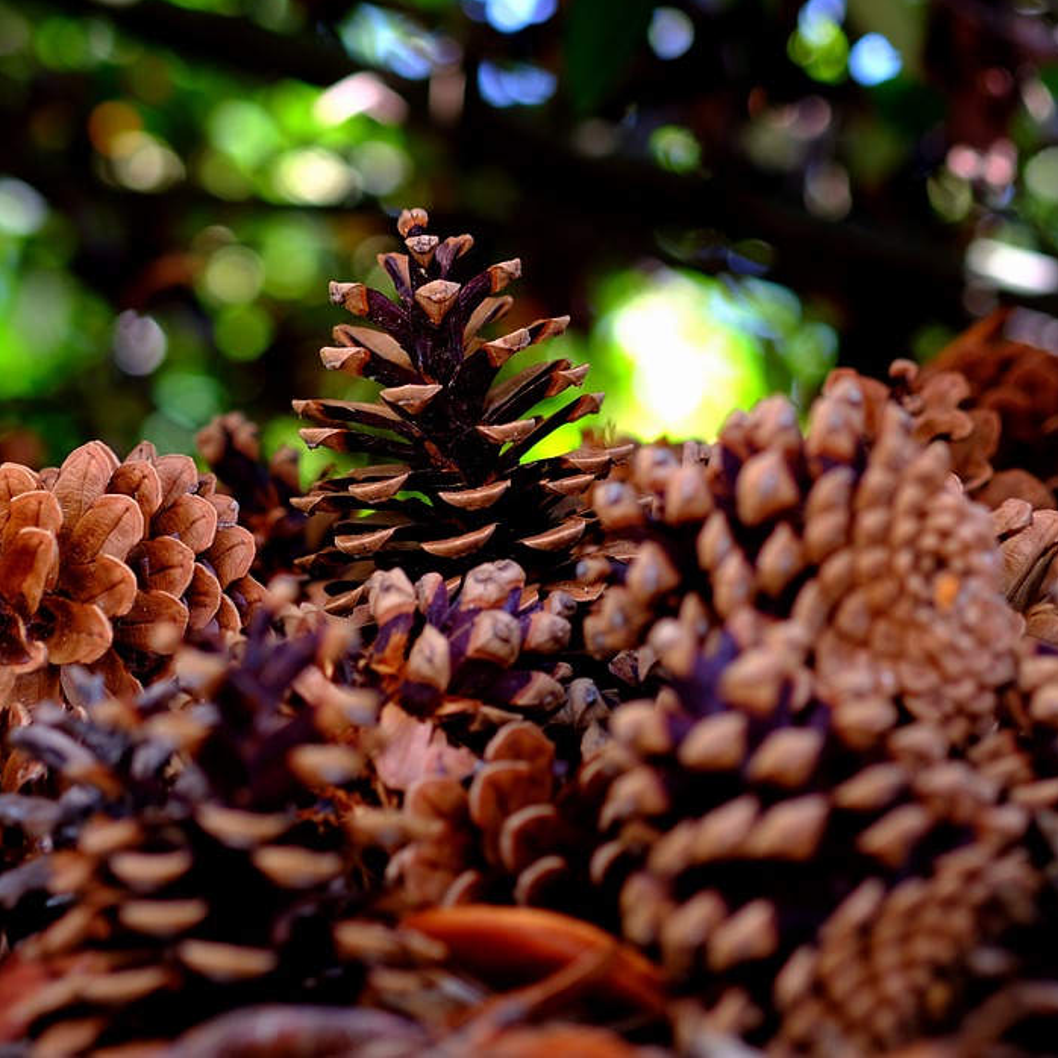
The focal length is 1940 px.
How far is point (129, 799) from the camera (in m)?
0.297
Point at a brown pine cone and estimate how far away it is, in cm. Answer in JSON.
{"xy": [820, 560], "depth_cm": 30.3}
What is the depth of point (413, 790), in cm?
30.8
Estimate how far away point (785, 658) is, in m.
0.284
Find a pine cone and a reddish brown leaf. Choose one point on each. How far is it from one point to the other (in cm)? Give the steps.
Pine cone: pixel (805, 852), depth ≈ 27.1 cm
Reddish brown leaf: pixel (537, 949), depth ≈ 28.4 cm
Gap across the image ≈ 4.1 cm
Depth gap = 28.4 - 27.1 = 1.3 cm
Total distance = sqrt(gap across the image^2 + depth gap^2) = sqrt(4.1^2 + 1.3^2) = 4.3 cm
